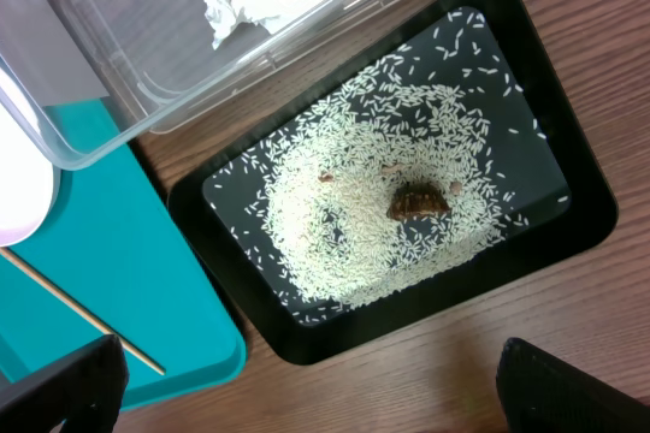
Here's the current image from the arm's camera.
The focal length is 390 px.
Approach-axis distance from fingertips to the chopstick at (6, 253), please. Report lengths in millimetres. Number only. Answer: 264
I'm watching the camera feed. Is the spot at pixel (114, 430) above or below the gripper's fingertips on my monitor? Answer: below
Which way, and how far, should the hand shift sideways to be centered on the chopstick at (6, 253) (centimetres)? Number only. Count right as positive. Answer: -30.7
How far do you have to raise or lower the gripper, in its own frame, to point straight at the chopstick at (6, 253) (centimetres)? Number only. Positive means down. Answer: 12.5
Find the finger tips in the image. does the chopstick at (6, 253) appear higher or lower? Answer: higher
